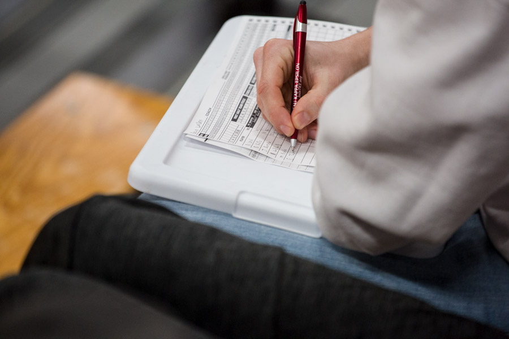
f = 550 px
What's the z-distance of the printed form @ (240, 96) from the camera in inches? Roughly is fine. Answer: Approximately 24 in.
